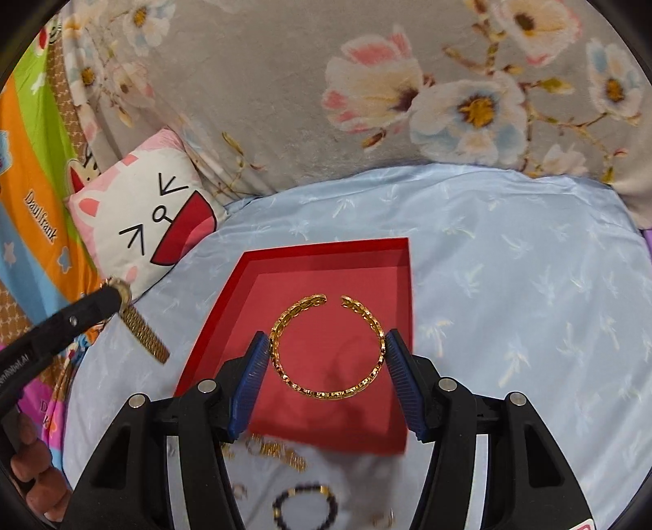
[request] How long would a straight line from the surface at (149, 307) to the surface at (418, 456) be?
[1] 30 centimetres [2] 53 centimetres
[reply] 2
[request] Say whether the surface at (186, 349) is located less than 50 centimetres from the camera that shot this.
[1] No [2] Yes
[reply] 2
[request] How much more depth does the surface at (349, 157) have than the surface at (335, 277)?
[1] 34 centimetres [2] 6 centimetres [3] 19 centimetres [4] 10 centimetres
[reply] 4
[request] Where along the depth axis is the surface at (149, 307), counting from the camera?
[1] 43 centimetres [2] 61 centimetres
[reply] 1
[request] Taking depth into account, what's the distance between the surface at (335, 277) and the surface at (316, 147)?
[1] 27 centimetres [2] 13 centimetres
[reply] 1
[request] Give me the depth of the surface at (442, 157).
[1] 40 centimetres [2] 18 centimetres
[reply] 1
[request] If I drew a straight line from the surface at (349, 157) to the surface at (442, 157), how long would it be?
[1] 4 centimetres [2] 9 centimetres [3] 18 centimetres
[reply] 3
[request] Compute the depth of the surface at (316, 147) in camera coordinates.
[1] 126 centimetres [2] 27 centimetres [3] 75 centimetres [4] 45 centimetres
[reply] 4
